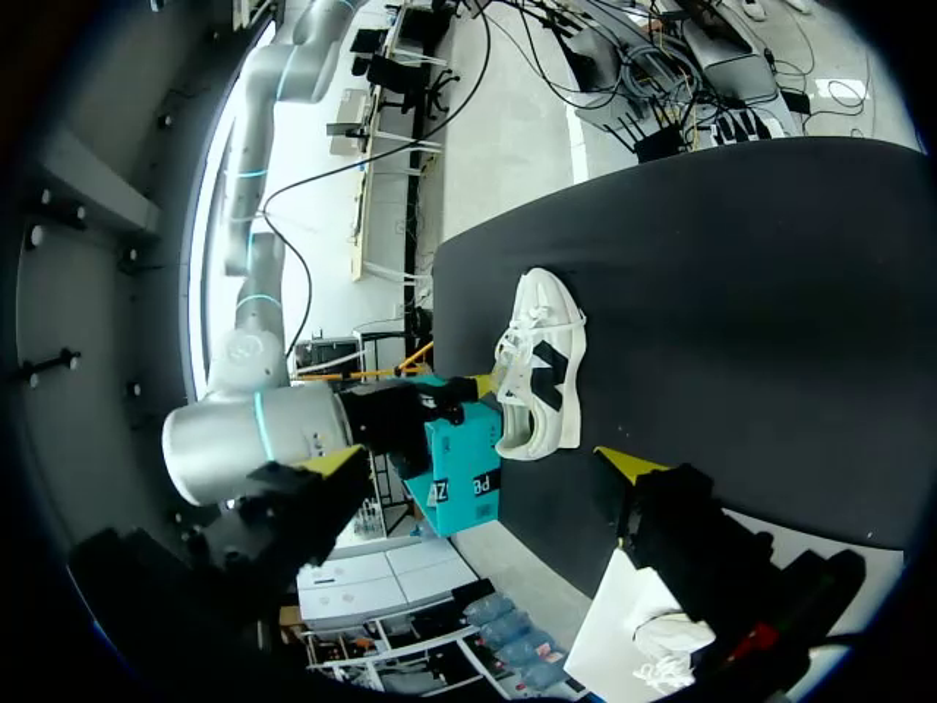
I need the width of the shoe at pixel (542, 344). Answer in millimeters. 117 mm
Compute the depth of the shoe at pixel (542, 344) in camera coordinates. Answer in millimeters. 423 mm
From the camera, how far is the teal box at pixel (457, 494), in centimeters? 60.3 cm
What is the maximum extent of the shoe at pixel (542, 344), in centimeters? 27.4 cm
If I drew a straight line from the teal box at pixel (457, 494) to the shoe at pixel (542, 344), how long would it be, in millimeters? 389 mm
